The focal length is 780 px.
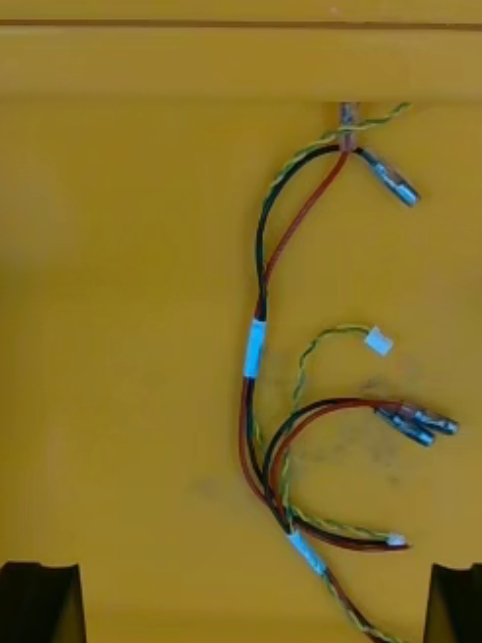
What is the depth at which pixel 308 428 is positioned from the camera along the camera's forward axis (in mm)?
272

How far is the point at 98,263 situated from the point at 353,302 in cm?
8.1

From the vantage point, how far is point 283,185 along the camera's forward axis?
0.226 m

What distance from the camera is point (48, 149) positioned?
0.740ft

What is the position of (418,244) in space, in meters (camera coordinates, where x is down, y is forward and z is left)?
(-0.024, 0.234, -0.054)

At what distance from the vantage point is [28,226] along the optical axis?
0.239 m

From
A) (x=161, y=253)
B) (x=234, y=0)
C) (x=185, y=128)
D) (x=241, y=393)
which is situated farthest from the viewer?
(x=241, y=393)

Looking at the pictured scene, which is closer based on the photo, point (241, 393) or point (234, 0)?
point (234, 0)

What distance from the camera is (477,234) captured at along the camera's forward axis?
231 mm

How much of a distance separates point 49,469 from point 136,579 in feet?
0.199

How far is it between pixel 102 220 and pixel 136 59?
0.094 m

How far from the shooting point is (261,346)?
25.2cm

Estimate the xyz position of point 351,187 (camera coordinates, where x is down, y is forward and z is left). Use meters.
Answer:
(-0.040, 0.225, -0.033)

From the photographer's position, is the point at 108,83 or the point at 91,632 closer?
the point at 108,83

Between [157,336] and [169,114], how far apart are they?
7.5 cm

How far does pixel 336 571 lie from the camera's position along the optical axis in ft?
1.008

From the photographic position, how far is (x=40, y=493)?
29.7cm

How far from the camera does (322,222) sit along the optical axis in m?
0.231

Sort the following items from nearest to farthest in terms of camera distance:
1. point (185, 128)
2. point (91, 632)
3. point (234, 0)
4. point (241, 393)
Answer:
1. point (234, 0)
2. point (185, 128)
3. point (241, 393)
4. point (91, 632)

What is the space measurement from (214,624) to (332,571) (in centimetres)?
5.6

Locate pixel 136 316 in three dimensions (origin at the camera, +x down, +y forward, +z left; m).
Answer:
(-0.002, 0.254, 0.034)

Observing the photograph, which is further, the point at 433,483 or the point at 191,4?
the point at 433,483

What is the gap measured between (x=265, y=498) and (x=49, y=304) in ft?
0.338
